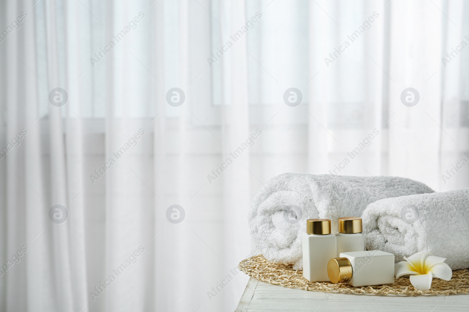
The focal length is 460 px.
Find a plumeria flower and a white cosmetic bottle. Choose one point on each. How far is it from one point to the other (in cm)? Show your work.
Plumeria flower: pixel (423, 269), depth ~ 56.0 cm
White cosmetic bottle: pixel (362, 268), depth ~ 55.3 cm
Gap in the image plane ~ 7.7 cm
Depth gap = 56.0 - 55.3 = 0.7 cm
Total distance = sqrt(gap in the image plane**2 + depth gap**2) = sqrt(7.7**2 + 0.7**2) = 7.7 cm
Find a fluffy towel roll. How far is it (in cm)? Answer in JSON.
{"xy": [313, 202], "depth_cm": 64.0}
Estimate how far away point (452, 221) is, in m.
0.599
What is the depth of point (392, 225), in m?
0.604
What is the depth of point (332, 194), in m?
0.635
